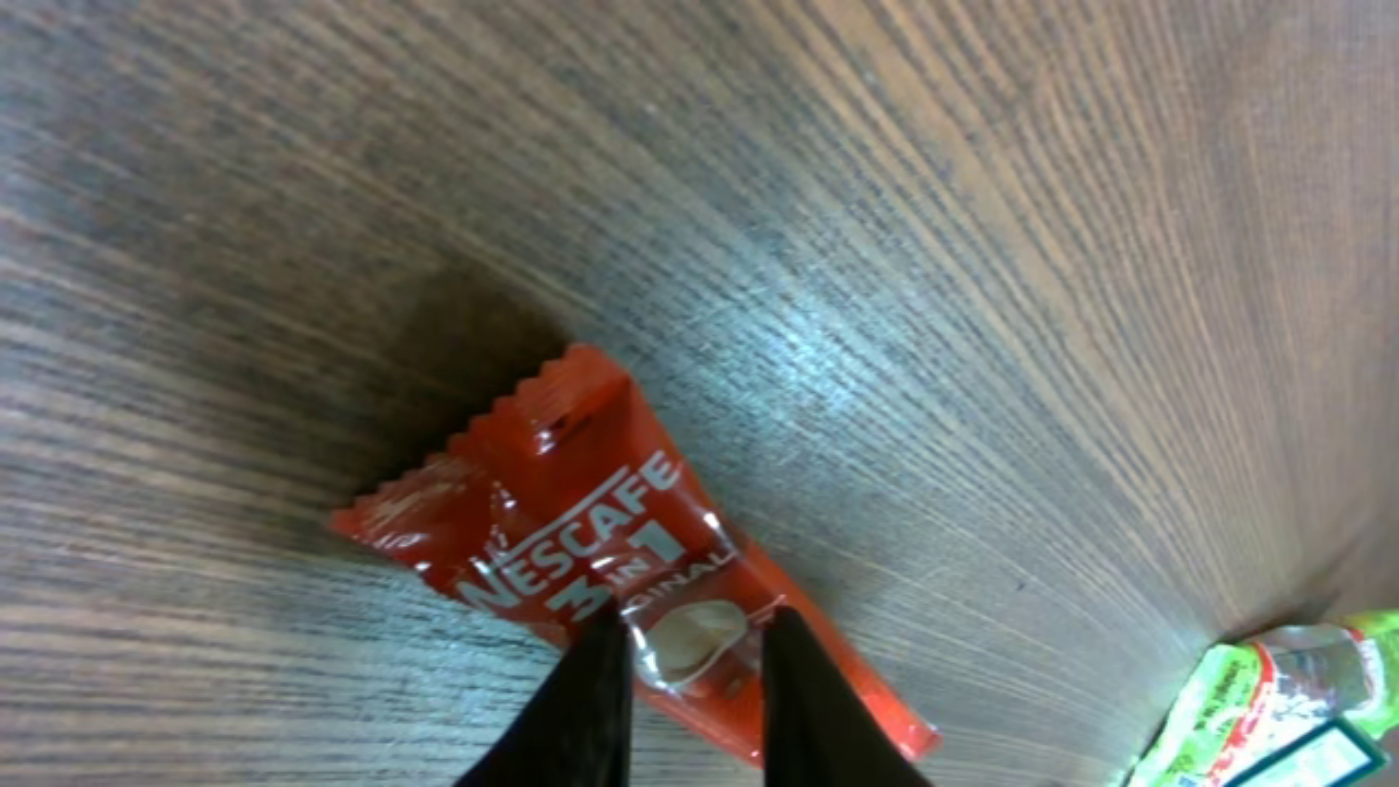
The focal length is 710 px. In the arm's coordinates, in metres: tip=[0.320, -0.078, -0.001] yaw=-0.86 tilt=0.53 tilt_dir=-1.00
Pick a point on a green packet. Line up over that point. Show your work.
Green packet: at (1303, 676)
Going straight down, the gripper lands at: (680, 627)
Offset right in the picture ~ 0.338 m
Offset up in the picture ~ -0.208 m
Picture right, in the arm's axes = (cos(yaw), sin(yaw)) = (cos(-0.86), sin(-0.86)) = (0.652, -0.758)
Picture up, in the arm's axes = (-sin(yaw), cos(yaw)) = (0.758, 0.652)
Move = offset right * picture right + offset up * picture up = 0.338 * (0.652, -0.758) + (-0.208) * (0.758, 0.652) = (0.063, -0.392) m
Goal = tip + move = (0.320, -0.078) + (0.063, -0.392) = (0.383, -0.470) m
Distance to move = sqrt(0.063**2 + (-0.392)**2) = 0.397 m
Lined up before moving (within 0.02 m)? 0.397 >= 0.02, so no
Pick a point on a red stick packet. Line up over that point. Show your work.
Red stick packet: at (547, 521)
Going straight down, the gripper lands at: (680, 627)
Offset right in the picture ~ -0.016 m
Offset up in the picture ~ 0.024 m
Picture right, in the arm's axes = (cos(yaw), sin(yaw)) = (cos(-0.86), sin(-0.86)) = (0.652, -0.758)
Picture up, in the arm's axes = (-sin(yaw), cos(yaw)) = (0.758, 0.652)
Move = offset right * picture right + offset up * picture up = -0.016 * (0.652, -0.758) + 0.024 * (0.758, 0.652) = (0.008, 0.028) m
Goal = tip + move = (0.320, -0.078) + (0.008, 0.028) = (0.328, -0.050) m
Distance to move = sqrt(0.008**2 + 0.028**2) = 0.029 m
Lined up before moving (within 0.02 m)? 0.029 >= 0.02, so no
